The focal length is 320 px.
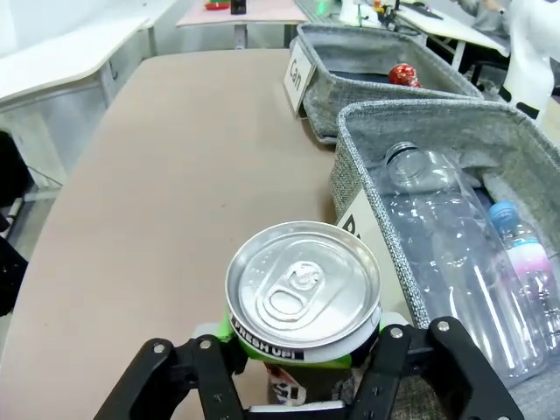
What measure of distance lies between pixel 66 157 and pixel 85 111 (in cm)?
32.2

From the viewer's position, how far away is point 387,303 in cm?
17.6

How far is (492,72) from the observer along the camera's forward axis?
202.1 cm

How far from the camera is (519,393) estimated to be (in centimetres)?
15.6

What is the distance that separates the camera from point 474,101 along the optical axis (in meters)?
0.27

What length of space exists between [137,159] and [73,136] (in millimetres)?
1519

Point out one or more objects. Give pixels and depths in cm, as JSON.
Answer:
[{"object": "black can", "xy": [304, 293], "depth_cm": 11.0}]

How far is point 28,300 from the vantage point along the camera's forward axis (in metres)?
0.22

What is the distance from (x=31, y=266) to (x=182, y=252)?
166 millimetres

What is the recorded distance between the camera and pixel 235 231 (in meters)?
0.29

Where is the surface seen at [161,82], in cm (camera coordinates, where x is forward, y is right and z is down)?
(50.6, -21.3, -23.6)

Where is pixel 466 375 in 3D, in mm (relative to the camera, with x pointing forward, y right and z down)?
(73, 54, 47)

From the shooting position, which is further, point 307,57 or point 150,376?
point 307,57

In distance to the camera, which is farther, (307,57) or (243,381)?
(307,57)

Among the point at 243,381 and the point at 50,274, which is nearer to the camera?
the point at 243,381

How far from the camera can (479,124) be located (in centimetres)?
28.8

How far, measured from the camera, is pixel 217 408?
0.07 meters

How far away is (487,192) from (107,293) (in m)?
0.41
